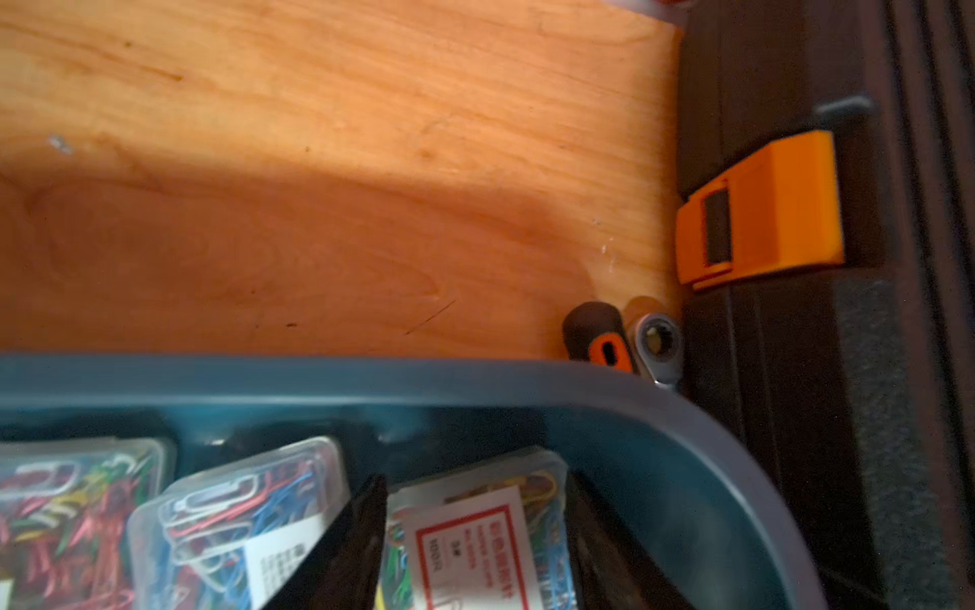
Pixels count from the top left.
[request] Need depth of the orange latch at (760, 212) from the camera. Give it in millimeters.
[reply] The depth is 105 millimeters.
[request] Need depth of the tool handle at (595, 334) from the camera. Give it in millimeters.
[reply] The depth is 126 millimeters.
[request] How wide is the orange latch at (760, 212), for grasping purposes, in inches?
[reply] Approximately 1.4 inches.
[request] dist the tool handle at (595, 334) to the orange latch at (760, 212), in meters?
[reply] Just about 0.061 meters.
